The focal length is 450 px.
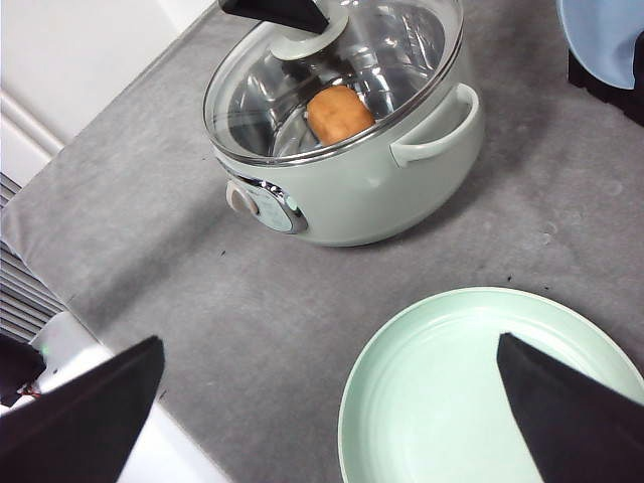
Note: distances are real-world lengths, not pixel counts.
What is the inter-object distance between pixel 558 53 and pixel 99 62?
1331mm

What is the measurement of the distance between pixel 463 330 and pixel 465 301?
0.02m

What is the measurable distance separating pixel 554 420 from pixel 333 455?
0.951 ft

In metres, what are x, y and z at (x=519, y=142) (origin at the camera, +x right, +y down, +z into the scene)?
(0.182, -0.094, 0.440)

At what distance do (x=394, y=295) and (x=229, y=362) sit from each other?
0.17 m

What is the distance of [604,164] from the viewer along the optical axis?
394mm

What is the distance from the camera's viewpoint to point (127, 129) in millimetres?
752

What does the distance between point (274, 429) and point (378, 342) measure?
0.374 feet

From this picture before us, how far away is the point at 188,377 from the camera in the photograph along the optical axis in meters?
0.43

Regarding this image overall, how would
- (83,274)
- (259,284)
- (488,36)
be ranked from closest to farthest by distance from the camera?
(259,284), (488,36), (83,274)

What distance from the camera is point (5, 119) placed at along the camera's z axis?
4.062ft

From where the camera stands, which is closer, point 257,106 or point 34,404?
point 34,404

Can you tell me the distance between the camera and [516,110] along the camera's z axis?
464mm

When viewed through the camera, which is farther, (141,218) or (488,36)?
(141,218)

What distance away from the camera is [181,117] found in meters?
0.71

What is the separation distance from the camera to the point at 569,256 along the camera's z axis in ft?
1.19

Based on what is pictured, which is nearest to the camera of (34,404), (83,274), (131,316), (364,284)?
(34,404)

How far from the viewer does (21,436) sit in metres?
0.07

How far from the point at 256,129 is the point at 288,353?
22.9cm

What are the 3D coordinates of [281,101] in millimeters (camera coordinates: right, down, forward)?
(-54, -151, 496)

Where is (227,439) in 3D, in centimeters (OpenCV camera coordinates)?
(-8.6, 16.7, 38.4)

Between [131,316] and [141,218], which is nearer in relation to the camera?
[131,316]

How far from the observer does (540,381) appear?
91 millimetres
